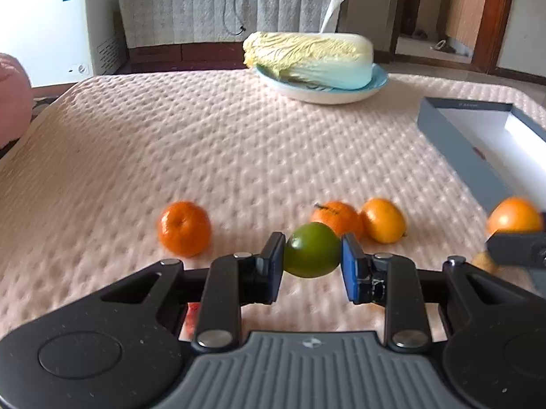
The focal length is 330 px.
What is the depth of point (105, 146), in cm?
32.3
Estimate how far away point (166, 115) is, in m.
0.396
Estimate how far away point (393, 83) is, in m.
0.561
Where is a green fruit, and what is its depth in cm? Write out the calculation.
Position in the image: (313, 250)
Edges: (312, 222), (312, 277)
Size in pixels = 277 - 222 = 55 px
True size ~ 2.6 cm
Depth = focal length * true size / size in pixels = 330 * 2.6 / 55 = 15.6 cm
